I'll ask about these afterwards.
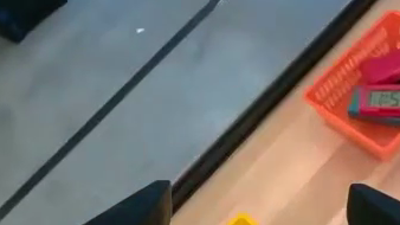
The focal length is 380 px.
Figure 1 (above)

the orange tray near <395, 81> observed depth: 0.42 metres
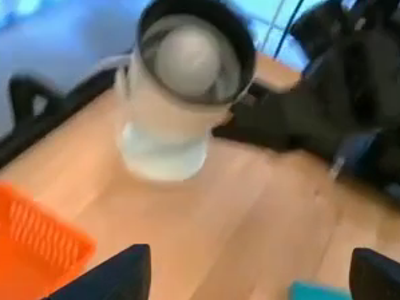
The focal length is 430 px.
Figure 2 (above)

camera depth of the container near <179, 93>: 0.40 metres
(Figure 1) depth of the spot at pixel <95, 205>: 1.63 metres
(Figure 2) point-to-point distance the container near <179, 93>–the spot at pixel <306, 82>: 0.13 metres
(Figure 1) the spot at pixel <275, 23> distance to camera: 1.82 metres
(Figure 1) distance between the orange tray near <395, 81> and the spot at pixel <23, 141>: 2.01 metres
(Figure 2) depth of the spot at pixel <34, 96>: 0.53 metres
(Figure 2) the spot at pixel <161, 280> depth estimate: 0.40 metres
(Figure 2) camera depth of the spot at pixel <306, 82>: 0.31 metres
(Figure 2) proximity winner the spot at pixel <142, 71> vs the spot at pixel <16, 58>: The spot at pixel <142, 71>
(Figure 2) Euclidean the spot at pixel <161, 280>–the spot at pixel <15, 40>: 1.99 metres
